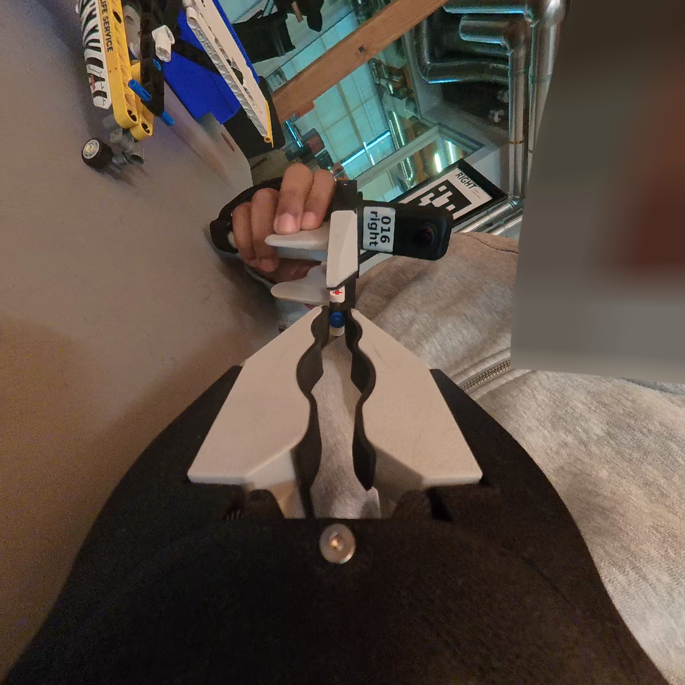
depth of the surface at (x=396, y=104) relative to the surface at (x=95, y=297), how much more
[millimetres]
4743
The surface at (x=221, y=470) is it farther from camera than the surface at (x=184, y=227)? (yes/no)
No.
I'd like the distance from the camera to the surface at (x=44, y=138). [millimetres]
145
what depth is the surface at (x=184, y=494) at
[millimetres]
61
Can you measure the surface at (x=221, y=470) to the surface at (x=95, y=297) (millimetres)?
110
